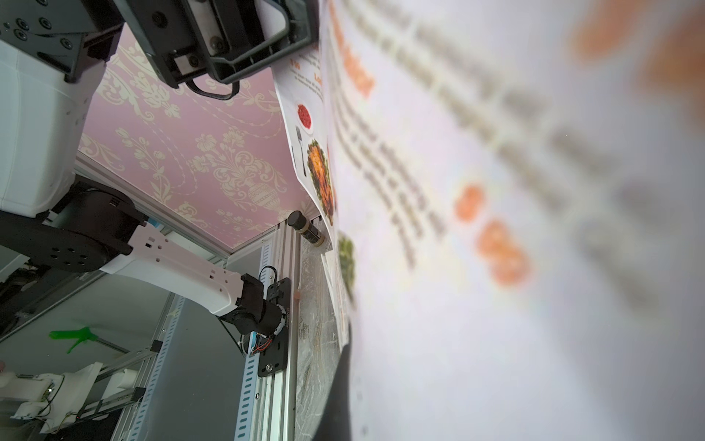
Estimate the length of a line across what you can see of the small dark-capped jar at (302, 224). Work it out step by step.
Physical size ≈ 11.2 cm
Edges: (289, 214), (323, 241)
Apparent size = √((323 - 289)² + (241 - 214)²) = 43 px
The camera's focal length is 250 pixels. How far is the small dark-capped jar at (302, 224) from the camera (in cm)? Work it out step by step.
Distance = focal length · physical size / apparent size = 250 · 11.2 / 43 = 65.1 cm
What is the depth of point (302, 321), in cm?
55.3
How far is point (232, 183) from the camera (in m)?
0.694
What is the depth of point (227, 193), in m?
0.712
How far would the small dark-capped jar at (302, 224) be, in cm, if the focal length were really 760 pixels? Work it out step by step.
Distance = focal length · physical size / apparent size = 760 · 11.2 / 43 = 198.0 cm
